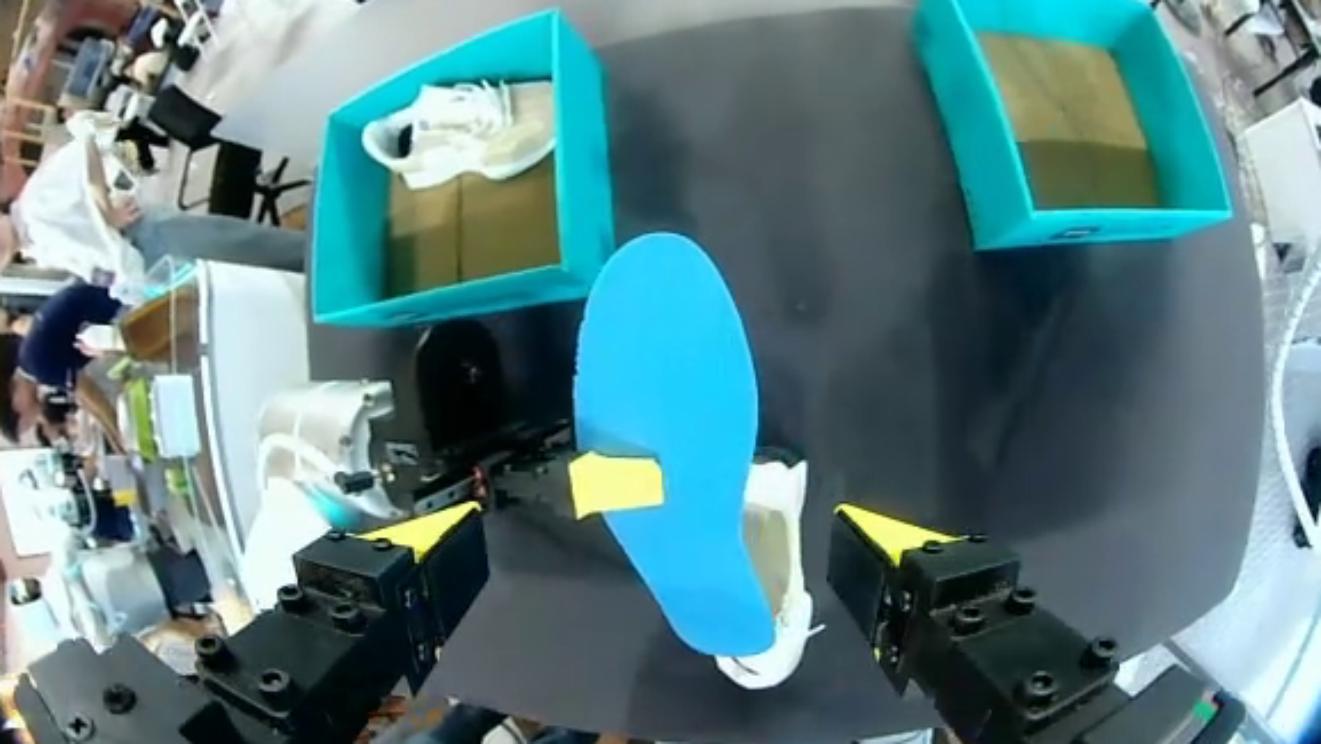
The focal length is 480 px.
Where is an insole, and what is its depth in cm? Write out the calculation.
Position in the image: (678, 431)
Edge pixels: (592, 451), (757, 440)
Apparent span = sqrt((757 - 592)**2 + (451 - 440)**2) = 165 px
Actual span ~ 7.7 cm
Distance = focal length * actual span / apparent span = 480 * 7.7 / 165 = 22.4 cm
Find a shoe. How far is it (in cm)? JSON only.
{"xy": [774, 575], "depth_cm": 40.2}
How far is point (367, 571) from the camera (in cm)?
6.0
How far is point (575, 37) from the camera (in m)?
0.461
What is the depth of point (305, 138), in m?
1.155
